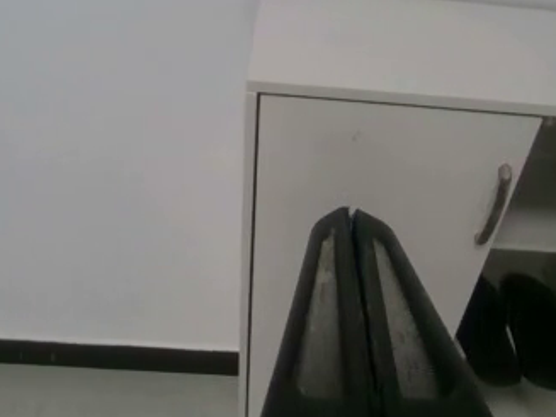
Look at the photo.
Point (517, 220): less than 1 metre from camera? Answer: yes
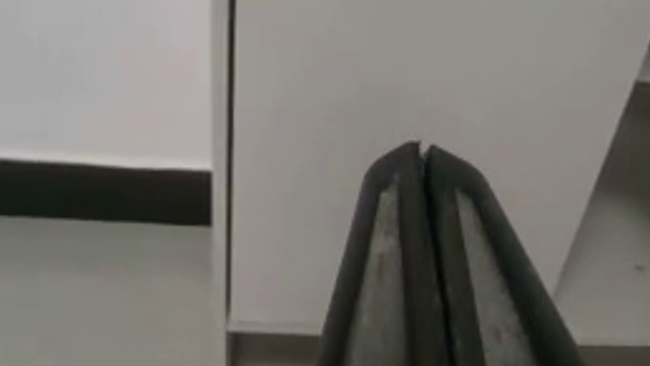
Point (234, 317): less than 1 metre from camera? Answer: yes
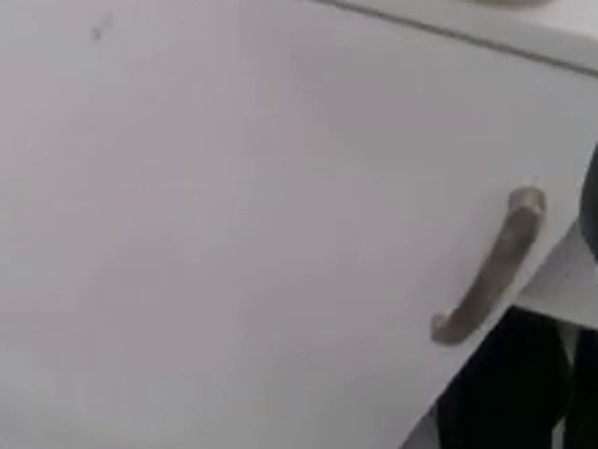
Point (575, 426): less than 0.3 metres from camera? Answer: no
